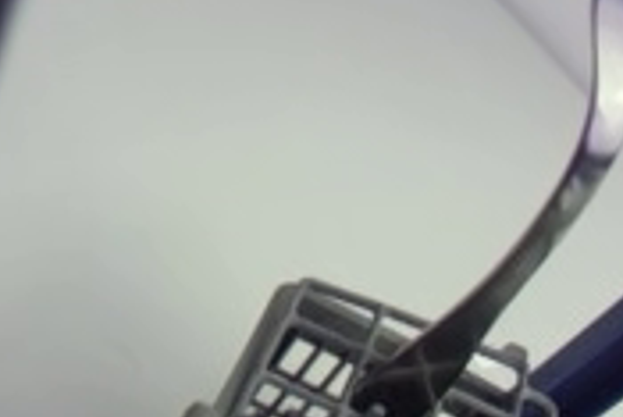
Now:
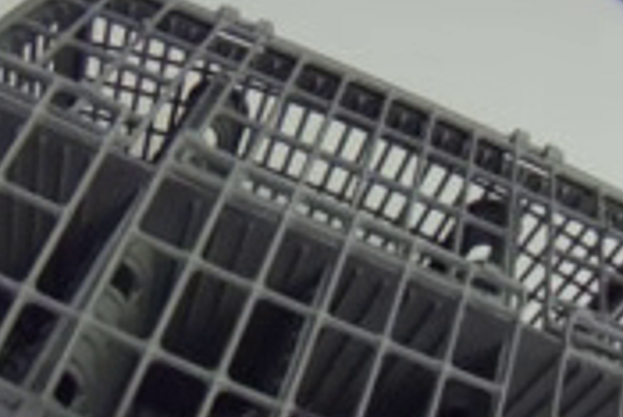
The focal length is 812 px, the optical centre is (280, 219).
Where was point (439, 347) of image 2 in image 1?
out of view
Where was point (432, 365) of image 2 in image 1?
out of view
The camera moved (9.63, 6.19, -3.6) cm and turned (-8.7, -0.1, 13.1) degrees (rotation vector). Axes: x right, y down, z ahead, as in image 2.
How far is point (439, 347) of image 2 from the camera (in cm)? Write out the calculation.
Match in image 1: out of view, so can't triangulate
Depth ≈ 17.9 cm
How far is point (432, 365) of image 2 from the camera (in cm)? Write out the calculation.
Match in image 1: out of view, so can't triangulate
Depth ≈ 17.0 cm
